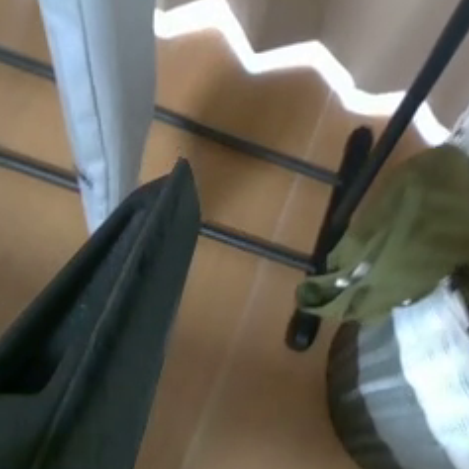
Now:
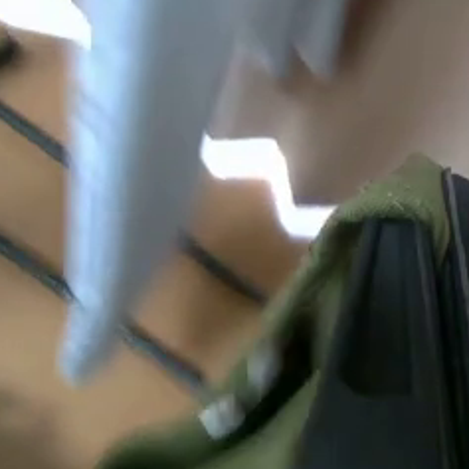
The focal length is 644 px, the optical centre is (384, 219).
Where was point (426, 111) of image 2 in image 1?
out of view
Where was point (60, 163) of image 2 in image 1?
[12, 67]
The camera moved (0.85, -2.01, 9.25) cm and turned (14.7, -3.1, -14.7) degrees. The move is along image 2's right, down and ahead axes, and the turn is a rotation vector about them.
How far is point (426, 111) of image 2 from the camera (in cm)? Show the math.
Match in image 1: out of view, so can't triangulate
Depth ≈ 76.6 cm
